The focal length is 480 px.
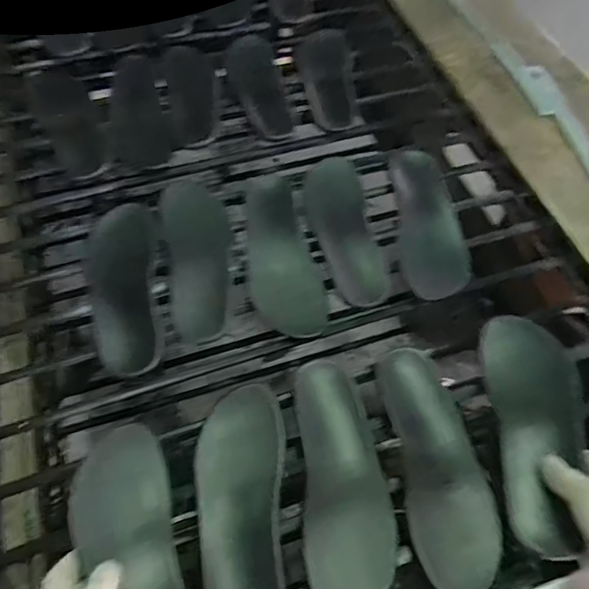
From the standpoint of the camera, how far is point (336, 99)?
2.647ft

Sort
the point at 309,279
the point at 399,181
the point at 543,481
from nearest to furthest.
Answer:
1. the point at 543,481
2. the point at 309,279
3. the point at 399,181

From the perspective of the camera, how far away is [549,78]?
823mm

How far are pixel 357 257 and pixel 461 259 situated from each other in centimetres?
14.2

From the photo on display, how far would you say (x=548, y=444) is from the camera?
1.581 feet

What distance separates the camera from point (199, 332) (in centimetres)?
57.7

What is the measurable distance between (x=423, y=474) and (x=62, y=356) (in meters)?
0.67

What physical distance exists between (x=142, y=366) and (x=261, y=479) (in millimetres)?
187

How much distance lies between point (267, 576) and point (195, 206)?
18.47 inches

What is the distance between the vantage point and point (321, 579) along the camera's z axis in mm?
468

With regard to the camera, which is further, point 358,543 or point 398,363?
point 398,363

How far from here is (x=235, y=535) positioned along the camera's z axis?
455 millimetres

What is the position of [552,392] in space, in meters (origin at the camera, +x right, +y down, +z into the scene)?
(0.279, 0.106, 0.513)

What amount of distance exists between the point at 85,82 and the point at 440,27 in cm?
63.6

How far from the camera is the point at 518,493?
482mm

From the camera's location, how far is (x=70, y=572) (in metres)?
0.43

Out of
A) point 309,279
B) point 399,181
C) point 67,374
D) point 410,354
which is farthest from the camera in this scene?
point 67,374

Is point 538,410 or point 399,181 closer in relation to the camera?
point 538,410

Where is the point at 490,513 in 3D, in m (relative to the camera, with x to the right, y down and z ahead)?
(0.205, 0.229, 0.496)

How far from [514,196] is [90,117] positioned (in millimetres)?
688

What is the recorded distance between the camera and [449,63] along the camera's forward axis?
812 millimetres

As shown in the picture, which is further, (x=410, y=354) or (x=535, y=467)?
(x=410, y=354)

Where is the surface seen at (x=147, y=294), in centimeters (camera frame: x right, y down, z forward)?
(-18.2, 0.0, 58.9)
